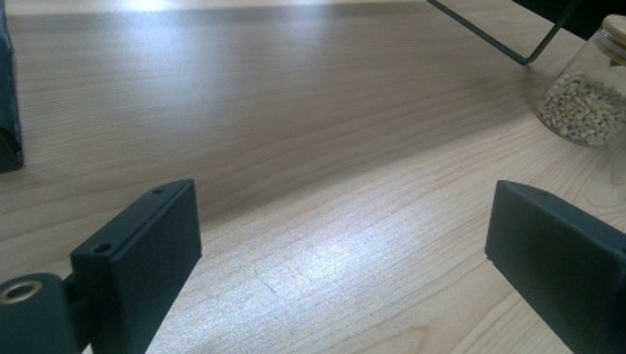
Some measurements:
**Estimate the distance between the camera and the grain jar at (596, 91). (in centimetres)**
25.1 centimetres

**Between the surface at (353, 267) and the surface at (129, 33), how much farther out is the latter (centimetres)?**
8.8 centimetres

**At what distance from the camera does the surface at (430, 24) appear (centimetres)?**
38.2 centimetres

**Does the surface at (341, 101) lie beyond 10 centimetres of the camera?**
yep

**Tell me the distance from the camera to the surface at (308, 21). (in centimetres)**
32.1 centimetres

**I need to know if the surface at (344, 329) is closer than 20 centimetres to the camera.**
yep

